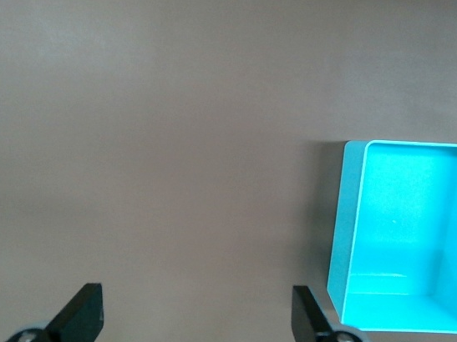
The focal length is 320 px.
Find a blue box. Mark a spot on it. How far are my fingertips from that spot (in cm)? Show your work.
Where the fingertips would meet: at (200, 291), depth: about 16.4 cm
Blue box: at (409, 252), depth: about 62.3 cm
Forward = object depth - fingertip depth = 62.3 - 16.4 = 45.9 cm
Right of the fingertips: about 37.6 cm
Down from the fingertips: about 9.3 cm
Straight-line distance = sqrt(forward^2 + right^2 + down^2) = sqrt(45.9^2 + 37.6^2 + 9.3^2) = 60.1 cm
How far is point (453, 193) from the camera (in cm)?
60.1
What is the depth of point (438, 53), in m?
0.548
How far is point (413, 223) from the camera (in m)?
0.612
